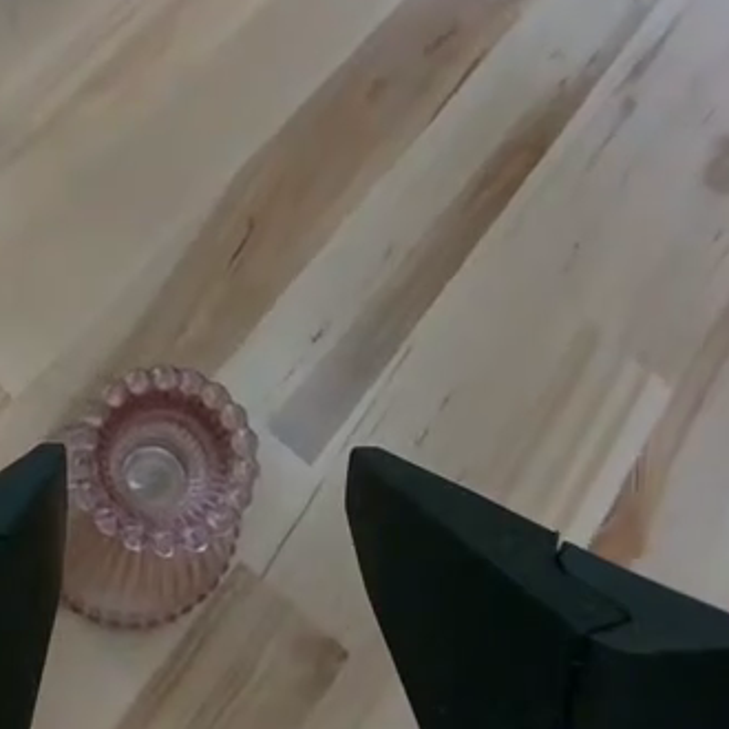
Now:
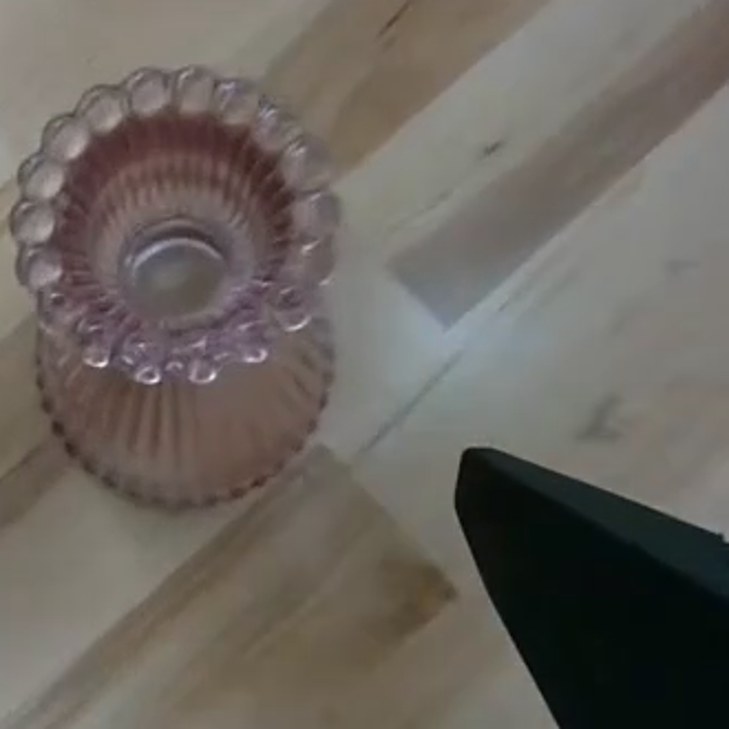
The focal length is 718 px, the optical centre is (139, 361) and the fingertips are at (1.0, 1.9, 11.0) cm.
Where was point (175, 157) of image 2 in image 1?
[154, 410]
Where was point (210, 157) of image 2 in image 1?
[174, 409]
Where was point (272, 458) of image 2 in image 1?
[211, 580]
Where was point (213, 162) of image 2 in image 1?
[175, 411]
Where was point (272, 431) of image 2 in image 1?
[214, 564]
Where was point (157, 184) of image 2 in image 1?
[145, 427]
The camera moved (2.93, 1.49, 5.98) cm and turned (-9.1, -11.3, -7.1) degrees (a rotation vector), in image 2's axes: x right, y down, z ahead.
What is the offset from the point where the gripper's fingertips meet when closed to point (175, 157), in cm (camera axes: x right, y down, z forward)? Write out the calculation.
Same point in image 1: (154, 410)
Lens distortion: small
Without the rotation = (154, 410) rotated by (9.1, 11.3, 7.1) degrees = (299, 306)
Shift in y = 306 - 157 = 149 px
Pixels from centre = 306 - 361 = -55 px
Depth = (focal length * move down - pixels from centre * move ahead) / shift = (718 * 1.49 - (-55) * 5.98) / 149 = (1069.82 - (-328.9)) / 149 = 1398.72 / 149 = 9.4 cm
Right of the camera = (x - centre x) * depth / focal length = (175 - 139) * 9.4 / 718 = 0.5 cm
Down from the camera = (y - centre y) * depth / focal length = (157 - 361) * 9.4 / 718 = -2.7 cm
From the fingertips = (right, down, depth) - fingertips = (0.5, -2.7, 9.4) - (1.0, 1.9, 11.0) = (-0.5, -4.6, -1.6) cm
Is that point where the fingertips would close? no
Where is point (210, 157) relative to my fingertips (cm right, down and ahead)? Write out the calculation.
Same point in image 1: (174, 409)
Lens distortion: small
Without the rotation = (174, 409) rotated by (9.1, 11.3, 7.1) degrees = (320, 307)
Shift in y = 307 - 157 = 150 px
Pixels from centre = 307 - 361 = -54 px
Depth = (focal length * move down - pixels from centre * move ahead) / shift = (718 * 1.49 - (-54) * 5.98) / 150 = (1069.82 - (-322.92)) / 150 = 1392.74 / 150 = 9.3 cm
Right of the camera = (x - centre x) * depth / focal length = (210 - 139) * 9.3 / 718 = 0.9 cm
Down from the camera = (y - centre y) * depth / focal length = (157 - 361) * 9.3 / 718 = -2.6 cm
From the fingertips = (right, down, depth) - fingertips = (0.9, -2.6, 9.3) - (1.0, 1.9, 11.0) = (-0.1, -4.5, -1.7) cm
Is that point where the fingertips would close? no
